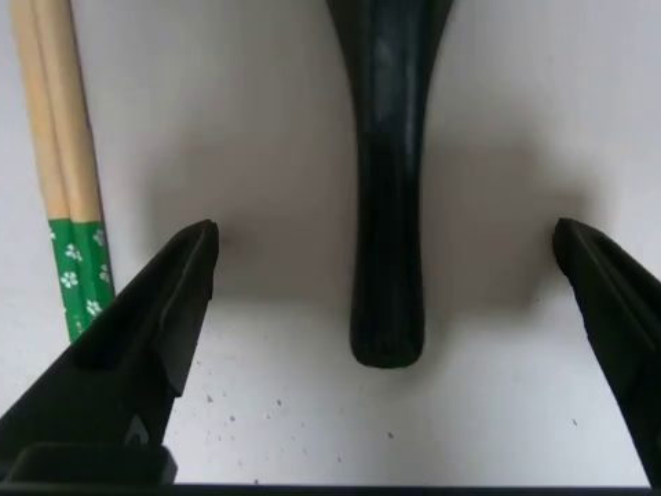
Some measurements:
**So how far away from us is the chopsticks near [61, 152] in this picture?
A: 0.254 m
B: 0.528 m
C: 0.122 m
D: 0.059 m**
C

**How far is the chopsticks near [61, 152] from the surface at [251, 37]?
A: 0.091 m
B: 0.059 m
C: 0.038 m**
B

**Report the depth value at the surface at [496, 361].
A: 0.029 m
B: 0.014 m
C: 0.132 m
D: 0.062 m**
C

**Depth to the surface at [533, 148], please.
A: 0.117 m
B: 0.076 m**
A

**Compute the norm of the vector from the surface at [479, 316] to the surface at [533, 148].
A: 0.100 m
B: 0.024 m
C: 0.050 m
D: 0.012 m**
C

